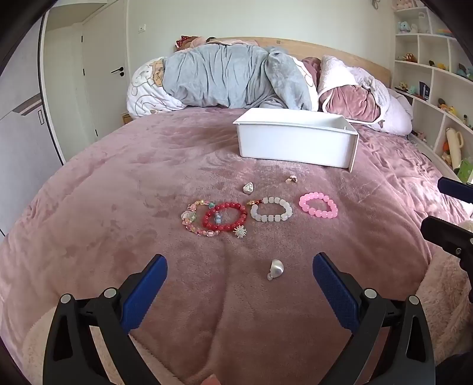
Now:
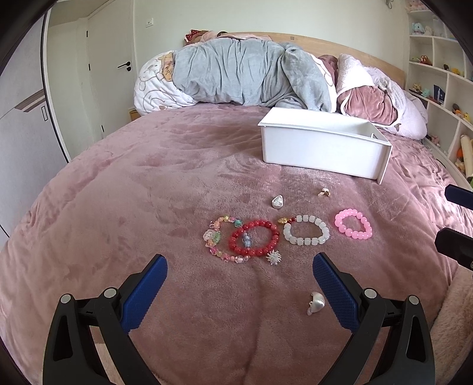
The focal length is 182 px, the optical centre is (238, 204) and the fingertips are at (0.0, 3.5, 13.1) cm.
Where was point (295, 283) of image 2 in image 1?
[258, 252]
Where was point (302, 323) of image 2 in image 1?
[263, 287]
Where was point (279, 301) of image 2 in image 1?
[243, 267]
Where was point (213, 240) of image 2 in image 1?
[189, 218]
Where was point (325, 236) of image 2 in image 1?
[288, 214]
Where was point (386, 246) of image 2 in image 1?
[353, 225]
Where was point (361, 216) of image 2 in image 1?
[328, 199]
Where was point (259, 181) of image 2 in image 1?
[233, 172]
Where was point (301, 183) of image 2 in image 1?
[271, 172]
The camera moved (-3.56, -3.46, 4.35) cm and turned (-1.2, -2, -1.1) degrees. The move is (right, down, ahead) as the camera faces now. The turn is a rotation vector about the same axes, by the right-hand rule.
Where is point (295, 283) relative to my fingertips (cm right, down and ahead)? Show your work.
In image 1: (258, 252)
Lens distortion: too large to triangulate
Estimated depth: about 20.0 cm
Right of the camera: about 7.0 cm
Down from the camera: about 9.6 cm
From the fingertips = (right, down, depth) - fingertips = (7.0, 9.6, 20.0) - (0.0, 3.5, 13.1) = (7.0, 6.1, 6.9) cm
Between the fingers? no
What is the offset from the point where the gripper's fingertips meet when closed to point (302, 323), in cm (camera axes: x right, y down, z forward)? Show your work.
In image 1: (263, 287)
Lens distortion: too large to triangulate
Estimated depth: about 16.2 cm
Right of the camera: about 7.2 cm
Down from the camera: about 13.2 cm
From the fingertips = (right, down, depth) - fingertips = (7.2, 13.2, 16.2) - (0.0, 3.5, 13.1) = (7.2, 9.7, 3.1) cm
Between the fingers? no
